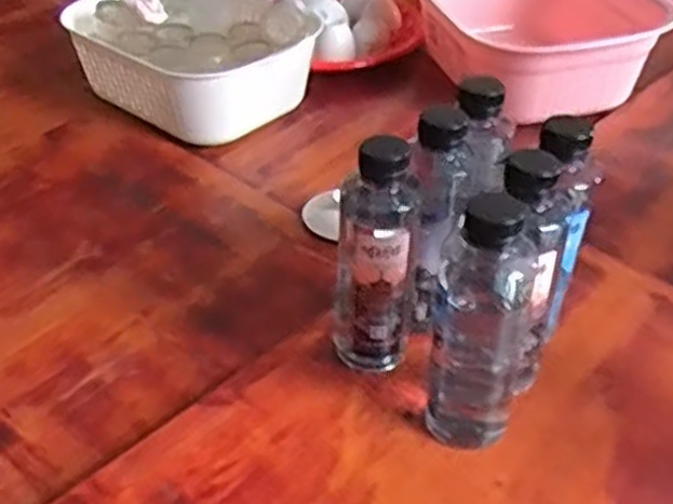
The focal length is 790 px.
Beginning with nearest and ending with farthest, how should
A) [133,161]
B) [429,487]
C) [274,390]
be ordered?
[429,487]
[274,390]
[133,161]

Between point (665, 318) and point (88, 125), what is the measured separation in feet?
2.100

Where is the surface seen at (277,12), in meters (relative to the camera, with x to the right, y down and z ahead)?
(-0.066, -0.263, 0.863)

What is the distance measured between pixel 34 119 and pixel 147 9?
0.623 ft

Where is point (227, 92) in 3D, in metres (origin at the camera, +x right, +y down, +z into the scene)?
(-0.112, -0.163, 0.799)

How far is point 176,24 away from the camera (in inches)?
36.72

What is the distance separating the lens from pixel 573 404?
0.569 meters

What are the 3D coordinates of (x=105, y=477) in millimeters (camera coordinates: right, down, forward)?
(-150, 146, 506)

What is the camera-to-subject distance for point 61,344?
61.9 cm

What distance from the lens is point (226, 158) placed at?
849 mm

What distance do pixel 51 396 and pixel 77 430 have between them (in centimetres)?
4.1

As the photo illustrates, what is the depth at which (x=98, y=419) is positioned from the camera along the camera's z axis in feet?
1.841

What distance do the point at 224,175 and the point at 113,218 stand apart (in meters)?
0.129

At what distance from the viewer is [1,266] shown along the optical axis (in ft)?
2.279

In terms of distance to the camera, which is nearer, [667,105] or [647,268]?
[647,268]

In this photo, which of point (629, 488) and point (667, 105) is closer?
point (629, 488)

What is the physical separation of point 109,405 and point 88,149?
38.3cm

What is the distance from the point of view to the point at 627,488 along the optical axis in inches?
20.41

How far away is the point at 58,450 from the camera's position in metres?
0.539

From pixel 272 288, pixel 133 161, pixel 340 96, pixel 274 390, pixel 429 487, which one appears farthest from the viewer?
pixel 340 96

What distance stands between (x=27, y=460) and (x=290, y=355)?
199 millimetres

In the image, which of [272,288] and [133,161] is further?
[133,161]

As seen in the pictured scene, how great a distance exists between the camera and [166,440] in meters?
0.530
